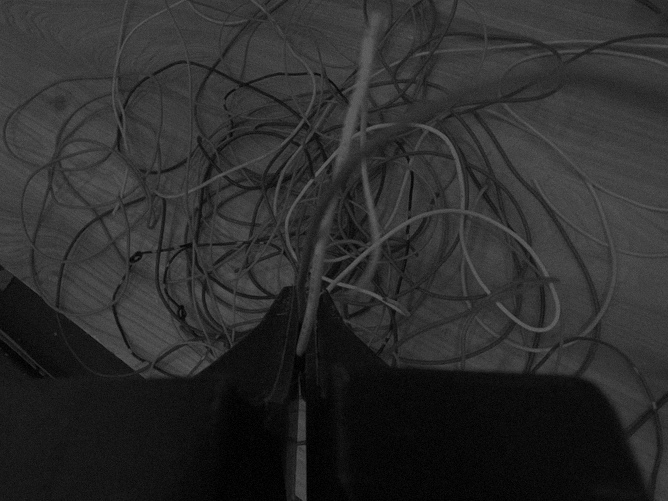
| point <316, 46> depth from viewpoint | 284 mm |
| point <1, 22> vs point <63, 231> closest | point <63, 231> |
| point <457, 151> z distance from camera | 236 mm |
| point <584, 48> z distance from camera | 250 mm |
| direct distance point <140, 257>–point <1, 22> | 271 mm |
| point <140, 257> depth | 256 mm |
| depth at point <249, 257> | 248 mm |
